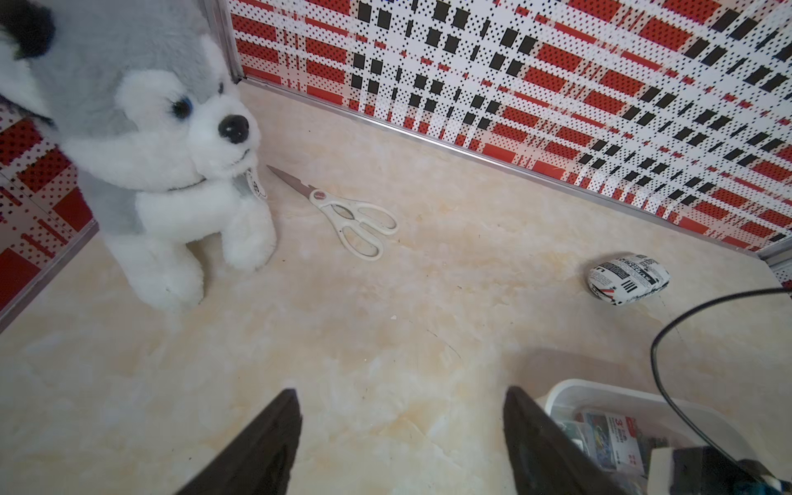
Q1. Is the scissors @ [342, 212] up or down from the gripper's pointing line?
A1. Down.

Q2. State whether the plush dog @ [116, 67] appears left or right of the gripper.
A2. Left.

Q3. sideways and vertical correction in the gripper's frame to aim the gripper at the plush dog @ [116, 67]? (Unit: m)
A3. Left: 0.141 m and up: 0.099 m.

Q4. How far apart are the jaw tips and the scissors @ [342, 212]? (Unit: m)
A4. Roughly 0.305 m.

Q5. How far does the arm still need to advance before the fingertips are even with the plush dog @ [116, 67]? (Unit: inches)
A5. Roughly 3.9 in.

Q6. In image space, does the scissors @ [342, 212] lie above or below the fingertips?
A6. Above.

